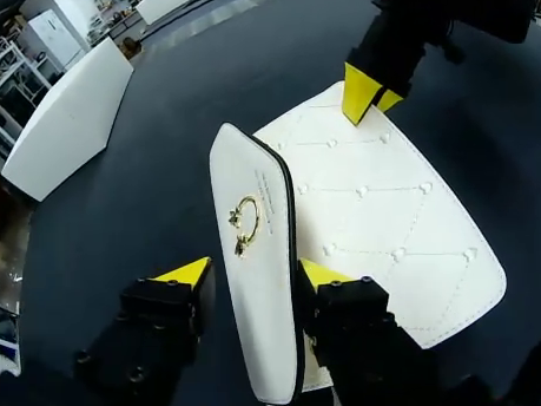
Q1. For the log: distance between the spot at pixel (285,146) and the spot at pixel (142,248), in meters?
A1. 0.200 meters

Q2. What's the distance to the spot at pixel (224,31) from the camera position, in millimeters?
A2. 502 millimeters

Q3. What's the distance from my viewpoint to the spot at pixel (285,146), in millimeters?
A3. 193 millimeters

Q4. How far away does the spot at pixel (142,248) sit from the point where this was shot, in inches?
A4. 10.3 inches

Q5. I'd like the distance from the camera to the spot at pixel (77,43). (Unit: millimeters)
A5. 3141 millimeters

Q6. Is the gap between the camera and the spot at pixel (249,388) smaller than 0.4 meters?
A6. yes

